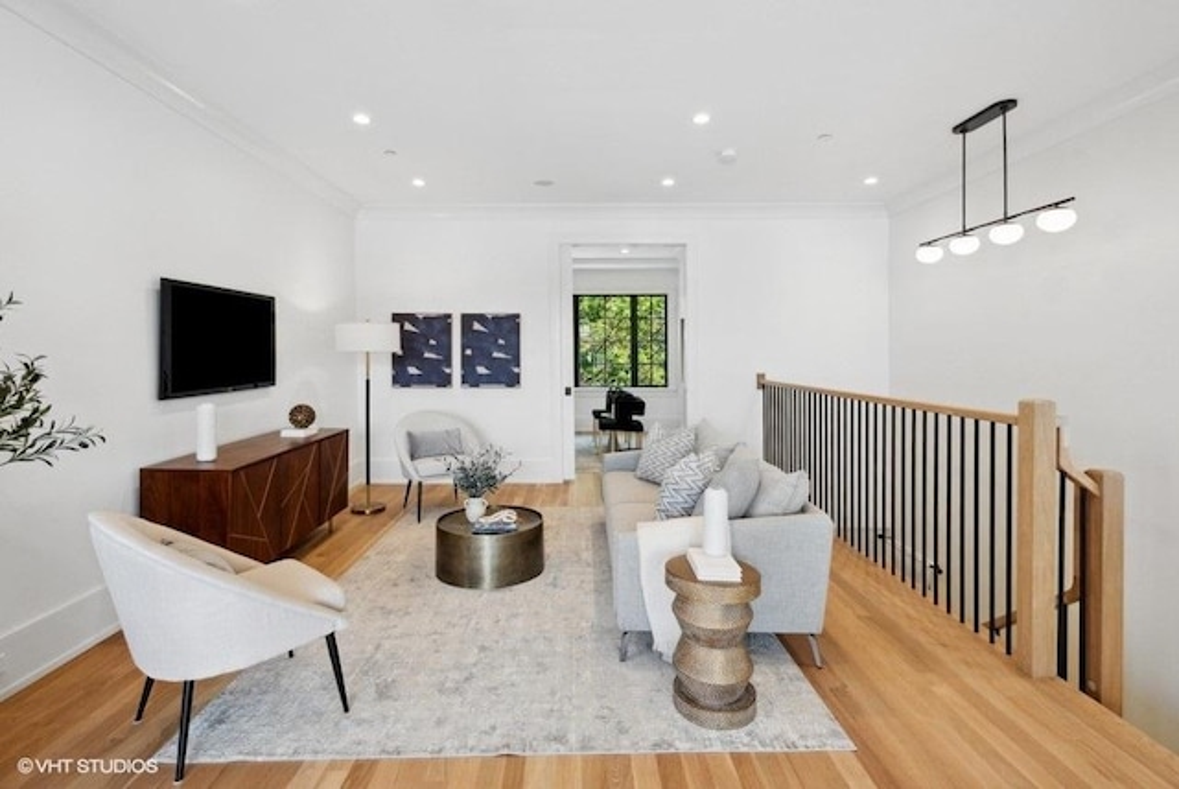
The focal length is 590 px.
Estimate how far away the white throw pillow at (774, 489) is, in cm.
262.5
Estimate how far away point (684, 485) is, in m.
2.875
